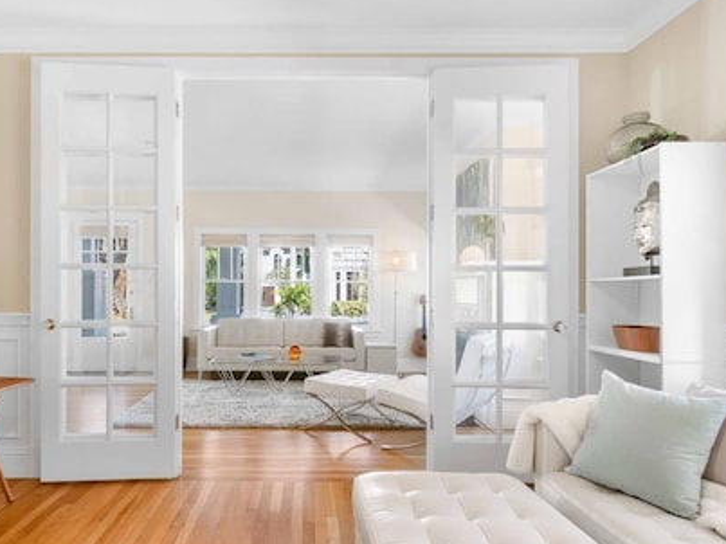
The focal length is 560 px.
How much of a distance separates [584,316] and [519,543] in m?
1.97

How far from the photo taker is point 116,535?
2448mm

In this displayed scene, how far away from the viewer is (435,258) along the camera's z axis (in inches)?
130

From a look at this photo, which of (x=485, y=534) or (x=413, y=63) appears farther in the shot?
(x=413, y=63)

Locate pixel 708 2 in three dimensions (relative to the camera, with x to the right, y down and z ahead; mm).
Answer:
(1617, -1265, 2822)

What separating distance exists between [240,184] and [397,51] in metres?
4.76

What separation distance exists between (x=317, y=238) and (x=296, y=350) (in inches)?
80.4

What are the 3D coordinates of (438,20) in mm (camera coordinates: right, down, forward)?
(410, -1395, 3213)

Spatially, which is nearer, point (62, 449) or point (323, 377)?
point (62, 449)

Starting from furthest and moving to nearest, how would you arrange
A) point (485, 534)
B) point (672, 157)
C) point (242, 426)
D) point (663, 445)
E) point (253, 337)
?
point (253, 337), point (242, 426), point (672, 157), point (663, 445), point (485, 534)

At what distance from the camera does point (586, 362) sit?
3269 mm

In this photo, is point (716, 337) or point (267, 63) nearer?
point (716, 337)

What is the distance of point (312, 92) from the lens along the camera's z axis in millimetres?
4947

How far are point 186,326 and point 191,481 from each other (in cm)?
459

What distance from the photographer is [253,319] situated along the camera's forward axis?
22.7 feet

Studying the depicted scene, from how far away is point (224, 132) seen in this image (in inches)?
235

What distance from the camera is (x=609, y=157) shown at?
2987mm

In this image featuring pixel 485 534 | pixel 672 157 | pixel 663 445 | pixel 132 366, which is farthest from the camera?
pixel 132 366

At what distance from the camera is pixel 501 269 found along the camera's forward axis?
129 inches

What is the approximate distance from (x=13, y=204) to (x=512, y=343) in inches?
120

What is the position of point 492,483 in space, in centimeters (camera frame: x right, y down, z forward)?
(48, 79, 214)

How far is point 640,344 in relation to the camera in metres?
2.77

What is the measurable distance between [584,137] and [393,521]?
8.47 feet
